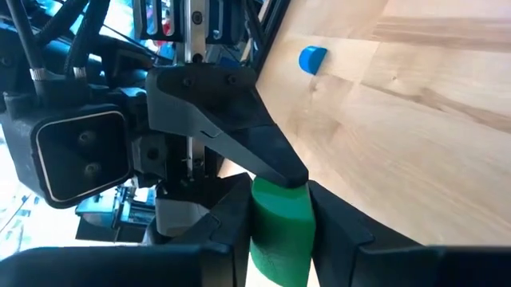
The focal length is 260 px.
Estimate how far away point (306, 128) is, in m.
0.350
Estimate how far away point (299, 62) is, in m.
0.374
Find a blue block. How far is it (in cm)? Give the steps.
Pixel: (313, 54)
Opposite edges: (305, 70), (316, 46)
Apparent size = √((316 − 305)² + (70 − 46)²) = 26 px
Physical size ≈ 3.4 cm
Depth = focal length × physical size / apparent size = 260 × 3.4 / 26 = 34.0 cm
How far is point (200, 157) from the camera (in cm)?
15.7
